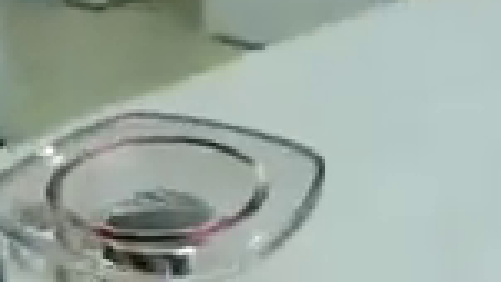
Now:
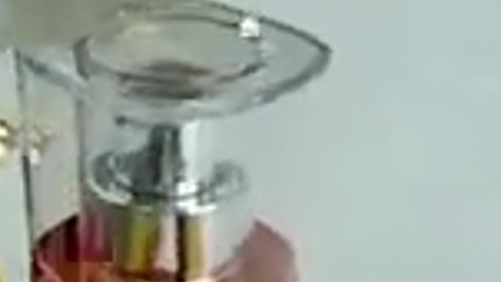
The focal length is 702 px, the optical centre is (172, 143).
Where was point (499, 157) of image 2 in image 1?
out of view
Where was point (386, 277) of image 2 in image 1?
out of view
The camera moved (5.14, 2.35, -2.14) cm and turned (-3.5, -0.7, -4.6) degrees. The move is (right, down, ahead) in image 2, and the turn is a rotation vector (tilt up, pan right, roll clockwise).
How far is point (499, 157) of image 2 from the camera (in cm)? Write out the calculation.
Match in image 1: out of view, so can't triangulate
Estimated depth ≈ 42.0 cm
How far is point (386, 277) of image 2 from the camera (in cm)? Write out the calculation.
Match in image 1: out of view, so can't triangulate
Estimated depth ≈ 31.4 cm
